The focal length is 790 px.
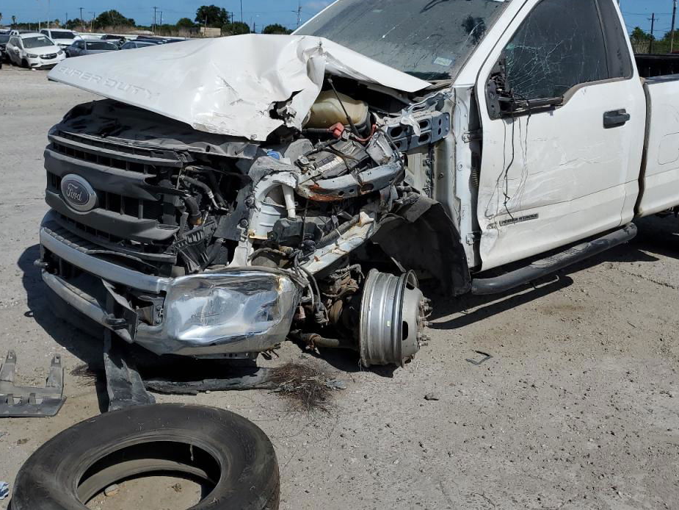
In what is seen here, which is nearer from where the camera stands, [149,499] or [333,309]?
[149,499]

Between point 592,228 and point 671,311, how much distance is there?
88 cm

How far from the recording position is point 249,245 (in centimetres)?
368

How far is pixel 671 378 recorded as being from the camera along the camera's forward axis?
4.50m

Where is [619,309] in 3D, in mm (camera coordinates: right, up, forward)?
(1969, -384, 5496)

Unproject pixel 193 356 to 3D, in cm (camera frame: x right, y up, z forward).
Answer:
(-70, -49, 384)

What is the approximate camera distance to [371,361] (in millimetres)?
4271

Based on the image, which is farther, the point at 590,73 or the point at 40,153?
the point at 40,153

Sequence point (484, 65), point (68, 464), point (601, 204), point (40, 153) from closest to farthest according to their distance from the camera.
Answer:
point (68, 464) < point (484, 65) < point (601, 204) < point (40, 153)

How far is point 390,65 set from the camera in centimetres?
477

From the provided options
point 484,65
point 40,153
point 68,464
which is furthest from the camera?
point 40,153

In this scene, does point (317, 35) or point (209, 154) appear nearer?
point (209, 154)

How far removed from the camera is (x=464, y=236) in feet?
14.4

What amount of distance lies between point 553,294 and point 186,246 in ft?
10.4

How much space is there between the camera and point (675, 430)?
393 cm

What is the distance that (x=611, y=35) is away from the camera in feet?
17.2

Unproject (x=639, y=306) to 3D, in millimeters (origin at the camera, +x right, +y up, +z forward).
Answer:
(2138, -363, 5568)

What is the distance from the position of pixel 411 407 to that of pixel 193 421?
3.96 feet

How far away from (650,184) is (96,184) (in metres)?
3.76

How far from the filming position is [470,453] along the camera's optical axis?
145 inches

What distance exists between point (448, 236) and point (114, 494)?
7.03ft

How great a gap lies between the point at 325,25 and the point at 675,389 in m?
3.37

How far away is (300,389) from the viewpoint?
4.21 meters
